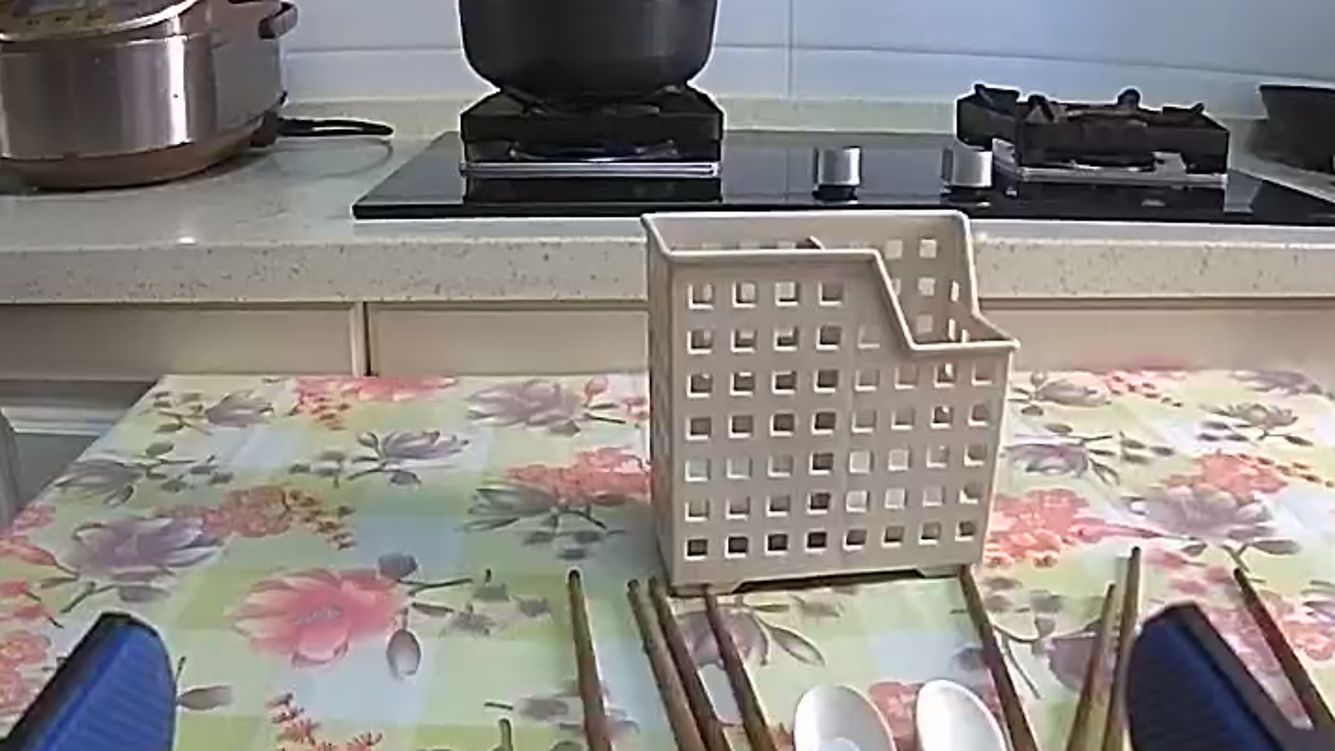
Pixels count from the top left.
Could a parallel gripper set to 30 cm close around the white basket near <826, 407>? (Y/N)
Y
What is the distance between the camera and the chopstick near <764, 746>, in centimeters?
approximately 37.0 cm
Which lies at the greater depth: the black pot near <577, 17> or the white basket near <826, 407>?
the black pot
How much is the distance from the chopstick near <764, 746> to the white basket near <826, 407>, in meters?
approximately 0.144 m
